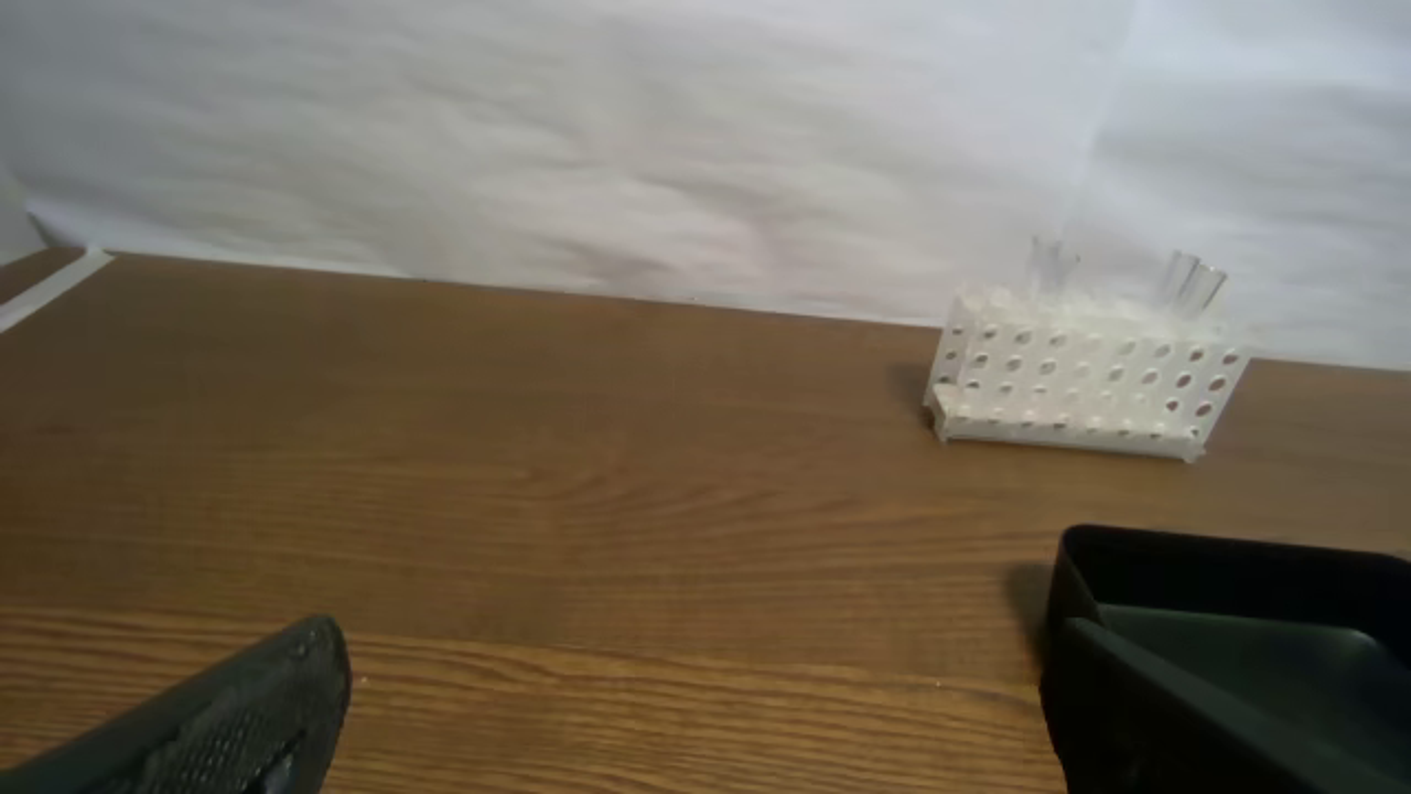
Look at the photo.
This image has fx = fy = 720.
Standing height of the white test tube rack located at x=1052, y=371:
9.0 centimeters.
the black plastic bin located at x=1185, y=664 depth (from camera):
32.2 centimeters.
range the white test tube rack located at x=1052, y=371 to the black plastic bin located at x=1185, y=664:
19.0 centimeters.
